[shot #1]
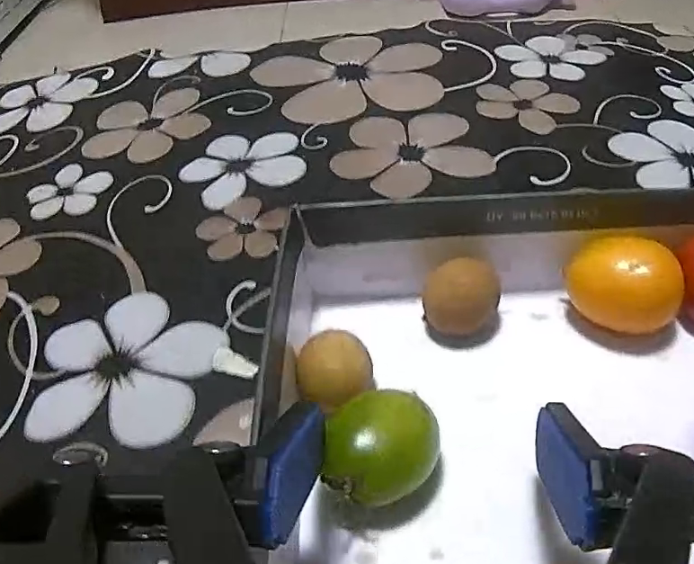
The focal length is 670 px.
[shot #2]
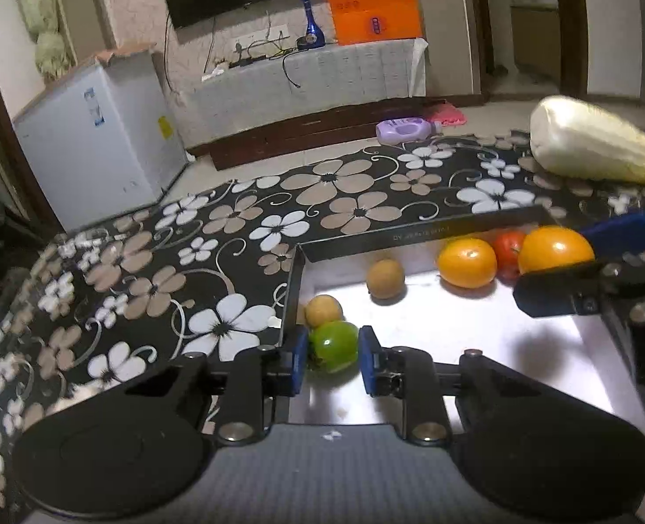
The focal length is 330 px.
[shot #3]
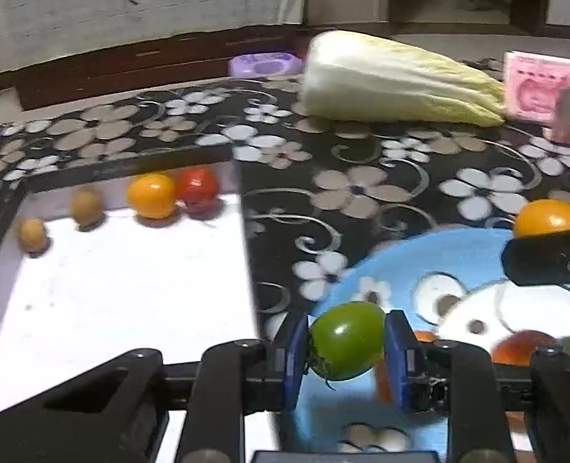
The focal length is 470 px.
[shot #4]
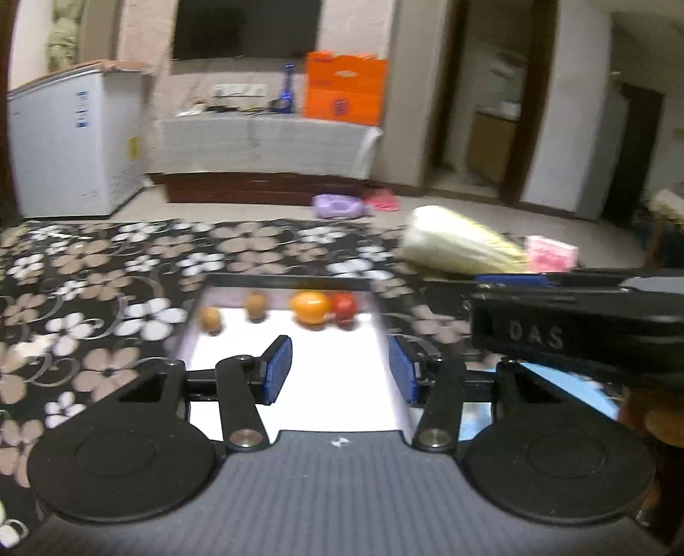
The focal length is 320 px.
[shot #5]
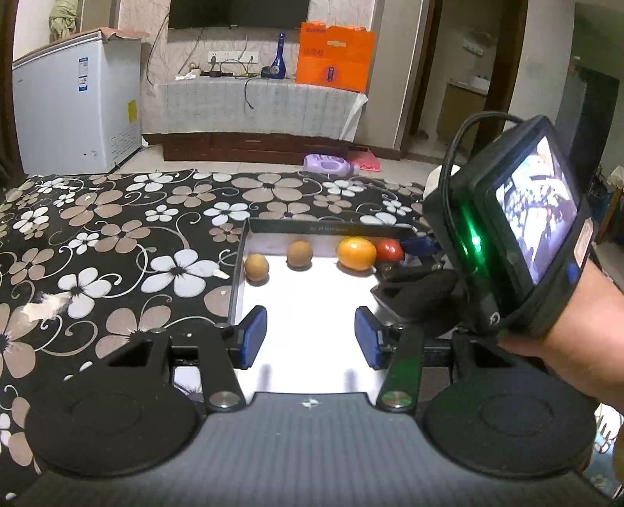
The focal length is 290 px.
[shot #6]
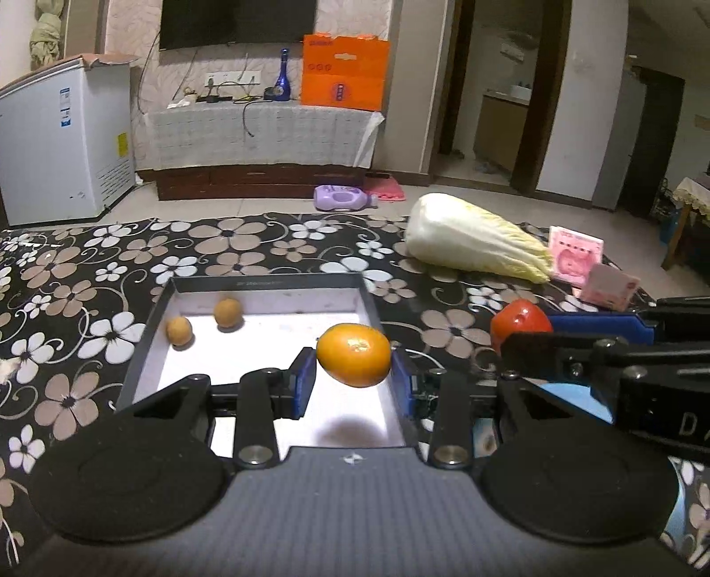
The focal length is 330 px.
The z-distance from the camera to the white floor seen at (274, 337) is 10.8 in.
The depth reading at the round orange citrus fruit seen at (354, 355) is 5.5 in.
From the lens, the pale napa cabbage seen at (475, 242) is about 14.3 in away.
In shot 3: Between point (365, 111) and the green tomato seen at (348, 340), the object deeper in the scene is point (365, 111).
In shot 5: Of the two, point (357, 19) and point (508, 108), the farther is point (508, 108).
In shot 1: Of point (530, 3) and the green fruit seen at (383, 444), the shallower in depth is the green fruit seen at (383, 444).
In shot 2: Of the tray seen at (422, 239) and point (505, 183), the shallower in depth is the tray seen at (422, 239).
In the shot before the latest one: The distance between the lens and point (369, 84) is 71.9 in.
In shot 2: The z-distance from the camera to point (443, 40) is 61.0 in.
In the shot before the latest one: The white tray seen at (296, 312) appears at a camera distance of 9.3 in.
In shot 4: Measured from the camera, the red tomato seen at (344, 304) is 12.4 in away.
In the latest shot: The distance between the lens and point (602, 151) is 89.8 in.
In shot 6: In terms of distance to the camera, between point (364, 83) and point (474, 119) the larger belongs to point (474, 119).
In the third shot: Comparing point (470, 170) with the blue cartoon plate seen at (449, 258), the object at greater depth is point (470, 170).
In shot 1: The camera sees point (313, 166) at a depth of 11.9 in.
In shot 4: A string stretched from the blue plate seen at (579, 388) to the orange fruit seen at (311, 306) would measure 11.0 in.
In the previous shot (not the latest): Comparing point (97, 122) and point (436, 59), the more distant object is point (436, 59).
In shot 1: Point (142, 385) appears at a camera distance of 8.7 in.
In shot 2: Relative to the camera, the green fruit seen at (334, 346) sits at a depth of 6.2 in.
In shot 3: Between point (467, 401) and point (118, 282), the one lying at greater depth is point (118, 282).
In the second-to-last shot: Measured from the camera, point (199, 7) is 52.4 in away.
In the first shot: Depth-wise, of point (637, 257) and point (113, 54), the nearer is point (637, 257).
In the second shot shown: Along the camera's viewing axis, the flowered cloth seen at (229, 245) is 12.1 in out.
